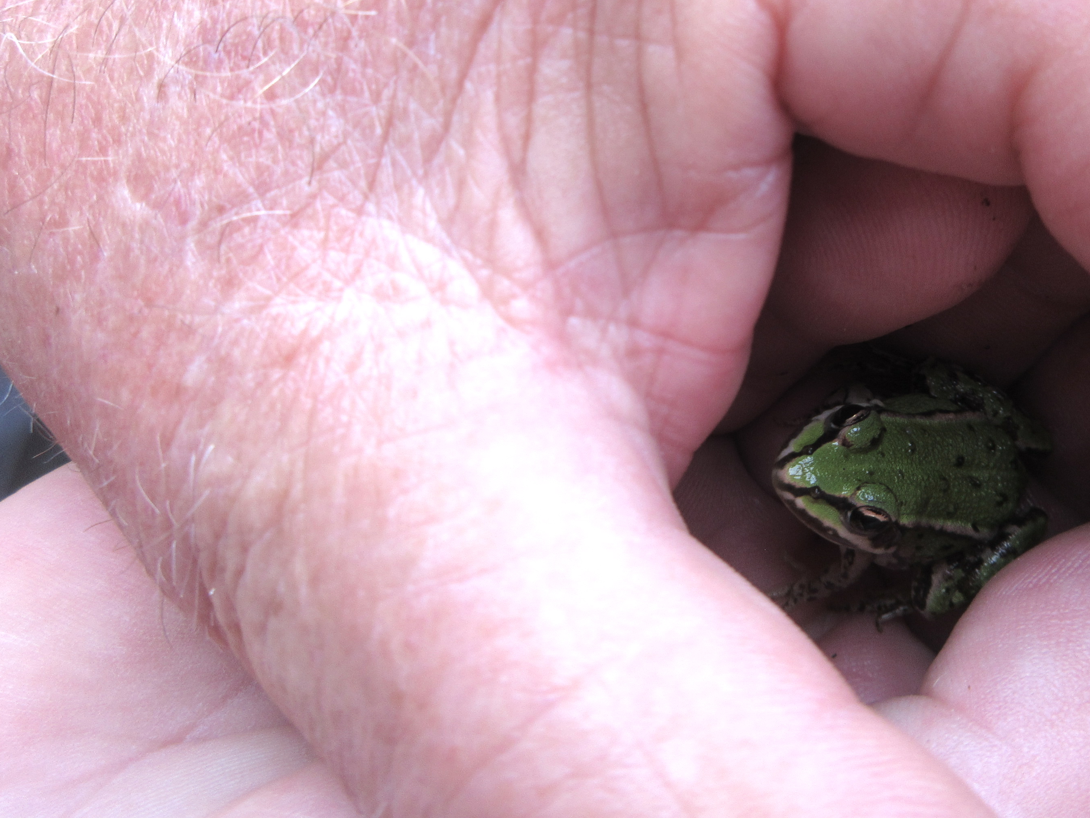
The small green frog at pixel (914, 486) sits 4.5 inches from the camera.
